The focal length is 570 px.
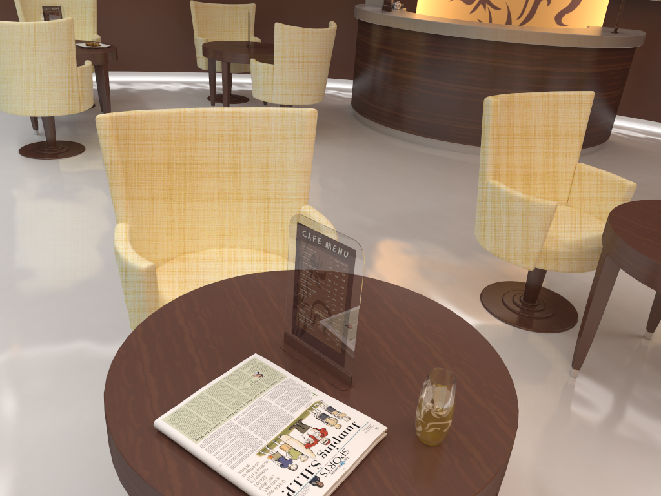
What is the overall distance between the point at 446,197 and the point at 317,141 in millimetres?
1587

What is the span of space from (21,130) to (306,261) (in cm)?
467

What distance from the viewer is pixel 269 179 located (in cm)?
212

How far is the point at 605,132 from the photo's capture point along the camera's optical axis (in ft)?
18.3

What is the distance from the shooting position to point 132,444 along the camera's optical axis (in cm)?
103

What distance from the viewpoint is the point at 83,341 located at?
7.80 feet

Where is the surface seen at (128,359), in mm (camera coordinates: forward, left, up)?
(1237, 436, -241)

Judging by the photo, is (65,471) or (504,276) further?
(504,276)

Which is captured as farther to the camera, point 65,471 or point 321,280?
point 65,471

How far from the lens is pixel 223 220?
2.18 metres

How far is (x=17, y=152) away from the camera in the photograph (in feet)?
14.5

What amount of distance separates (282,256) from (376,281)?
654mm

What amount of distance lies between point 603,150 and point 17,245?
524 cm

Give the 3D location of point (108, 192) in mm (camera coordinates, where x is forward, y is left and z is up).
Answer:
(3826, 1486, 369)

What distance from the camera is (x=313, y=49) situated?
4.80 meters

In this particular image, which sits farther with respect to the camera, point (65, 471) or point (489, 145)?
point (489, 145)

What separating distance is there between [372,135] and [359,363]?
15.0ft

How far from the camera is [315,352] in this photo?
4.11 feet

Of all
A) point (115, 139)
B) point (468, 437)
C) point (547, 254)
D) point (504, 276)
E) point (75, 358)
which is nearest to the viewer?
point (468, 437)

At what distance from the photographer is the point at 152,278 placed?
1638mm

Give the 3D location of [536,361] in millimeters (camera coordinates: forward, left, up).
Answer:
(2476, -892, -493)

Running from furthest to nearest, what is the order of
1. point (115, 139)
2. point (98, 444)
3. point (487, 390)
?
point (98, 444) > point (115, 139) > point (487, 390)

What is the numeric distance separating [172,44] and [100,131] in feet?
19.6
